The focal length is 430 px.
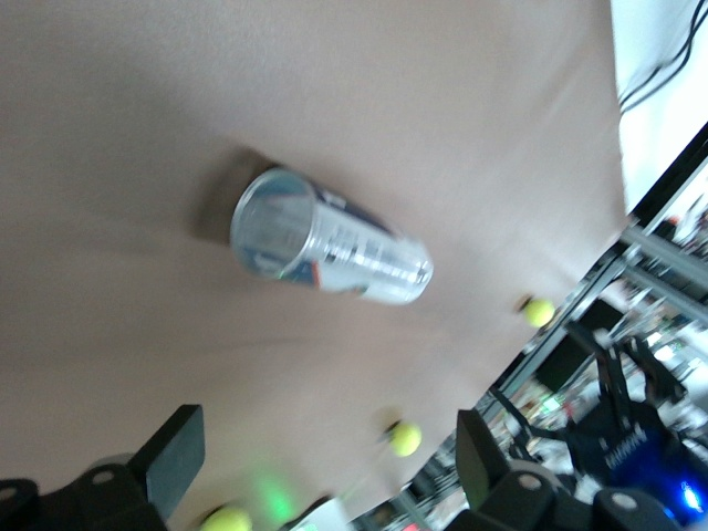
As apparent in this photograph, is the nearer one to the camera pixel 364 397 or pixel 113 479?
pixel 113 479

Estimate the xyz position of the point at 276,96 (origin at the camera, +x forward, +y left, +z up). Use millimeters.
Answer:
(283, 54, 115)

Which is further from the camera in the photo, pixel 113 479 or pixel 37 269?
pixel 37 269

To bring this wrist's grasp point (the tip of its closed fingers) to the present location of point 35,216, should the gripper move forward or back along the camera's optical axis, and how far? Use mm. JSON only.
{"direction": "forward", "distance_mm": 65}

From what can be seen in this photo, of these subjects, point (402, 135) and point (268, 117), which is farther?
point (402, 135)

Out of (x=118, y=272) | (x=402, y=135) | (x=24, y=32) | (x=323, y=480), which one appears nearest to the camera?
(x=24, y=32)

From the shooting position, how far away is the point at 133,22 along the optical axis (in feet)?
0.681

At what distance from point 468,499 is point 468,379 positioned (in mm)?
1109

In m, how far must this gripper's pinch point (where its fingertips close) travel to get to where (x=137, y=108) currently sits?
0.197

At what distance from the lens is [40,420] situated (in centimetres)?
31.1

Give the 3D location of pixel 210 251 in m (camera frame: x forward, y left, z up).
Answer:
(0.323, 0.111, 0.014)

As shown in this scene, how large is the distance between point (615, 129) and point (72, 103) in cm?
82.8

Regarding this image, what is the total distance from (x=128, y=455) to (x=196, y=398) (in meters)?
0.075

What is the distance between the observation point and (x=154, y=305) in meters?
0.318

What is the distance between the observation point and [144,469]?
0.115 metres

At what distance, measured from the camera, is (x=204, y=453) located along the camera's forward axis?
0.495ft

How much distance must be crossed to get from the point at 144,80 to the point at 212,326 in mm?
212

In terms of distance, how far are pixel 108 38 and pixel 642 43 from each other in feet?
2.314

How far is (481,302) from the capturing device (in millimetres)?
841

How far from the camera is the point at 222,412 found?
463 millimetres

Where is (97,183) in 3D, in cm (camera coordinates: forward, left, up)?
(24.0, 14.7, 4.9)

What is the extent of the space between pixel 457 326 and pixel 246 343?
0.513m

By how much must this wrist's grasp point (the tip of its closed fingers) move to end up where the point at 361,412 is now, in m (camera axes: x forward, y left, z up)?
(0.592, -0.017, -0.188)

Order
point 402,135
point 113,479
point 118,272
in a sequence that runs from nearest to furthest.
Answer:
point 113,479
point 118,272
point 402,135

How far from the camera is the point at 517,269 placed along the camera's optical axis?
867 millimetres

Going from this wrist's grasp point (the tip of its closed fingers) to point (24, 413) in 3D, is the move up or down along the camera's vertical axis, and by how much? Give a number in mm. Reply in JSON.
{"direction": "down", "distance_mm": 38}

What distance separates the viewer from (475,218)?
1.949 feet
